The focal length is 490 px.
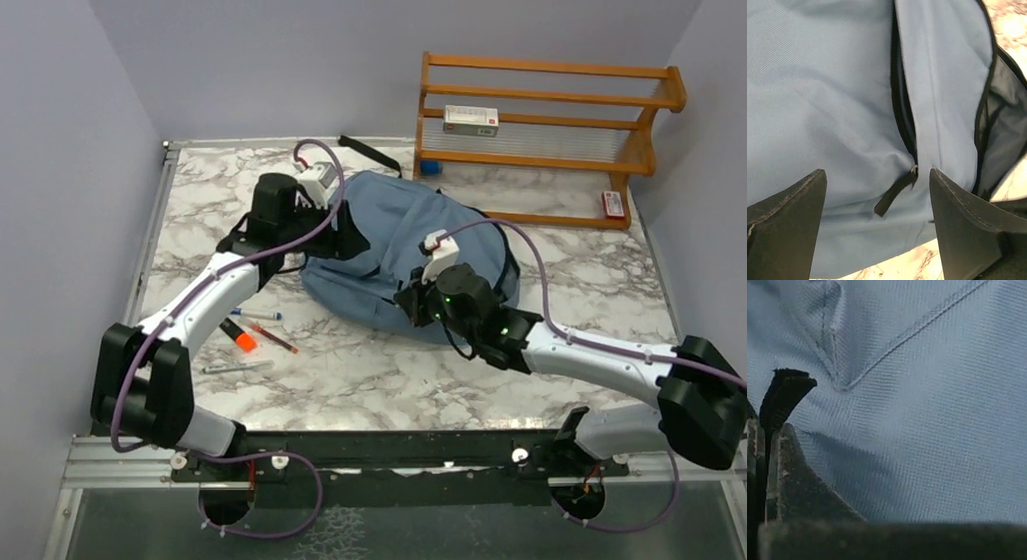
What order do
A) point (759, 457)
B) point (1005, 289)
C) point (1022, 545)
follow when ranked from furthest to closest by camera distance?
point (1005, 289)
point (759, 457)
point (1022, 545)

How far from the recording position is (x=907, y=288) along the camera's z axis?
0.587 ft

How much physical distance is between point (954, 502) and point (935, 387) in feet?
0.129

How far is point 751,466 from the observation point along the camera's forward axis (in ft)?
0.339

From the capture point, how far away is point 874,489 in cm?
18.4

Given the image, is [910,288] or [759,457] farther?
[910,288]

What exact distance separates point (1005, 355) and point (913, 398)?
0.033 metres

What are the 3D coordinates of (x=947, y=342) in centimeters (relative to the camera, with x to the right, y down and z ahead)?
(2.0, -2.7, 17.5)

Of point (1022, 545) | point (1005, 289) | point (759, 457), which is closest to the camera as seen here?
point (1022, 545)

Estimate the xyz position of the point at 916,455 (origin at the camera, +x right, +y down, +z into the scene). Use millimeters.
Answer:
(9, 12, 177)

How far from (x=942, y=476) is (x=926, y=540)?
0.466 ft

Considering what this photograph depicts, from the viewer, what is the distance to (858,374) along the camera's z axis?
0.607 feet

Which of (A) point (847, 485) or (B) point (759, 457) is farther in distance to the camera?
(A) point (847, 485)

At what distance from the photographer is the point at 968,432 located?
0.174 meters

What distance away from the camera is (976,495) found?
0.575 feet

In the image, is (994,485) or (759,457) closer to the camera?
(759,457)

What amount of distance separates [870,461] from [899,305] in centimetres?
5.8

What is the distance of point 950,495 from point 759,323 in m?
0.100

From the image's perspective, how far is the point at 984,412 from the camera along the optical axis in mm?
173

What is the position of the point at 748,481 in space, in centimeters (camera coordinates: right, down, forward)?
(-2.7, 1.2, 9.6)

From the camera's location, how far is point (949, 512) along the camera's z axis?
0.178 m

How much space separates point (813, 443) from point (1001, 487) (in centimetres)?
6.6

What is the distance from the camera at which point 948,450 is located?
17.5 cm
